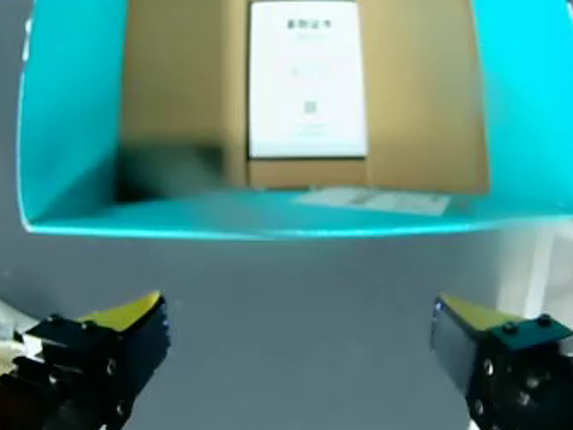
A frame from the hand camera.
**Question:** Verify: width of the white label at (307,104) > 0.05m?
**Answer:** Yes

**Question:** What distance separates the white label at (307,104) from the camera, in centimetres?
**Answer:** 34.6cm

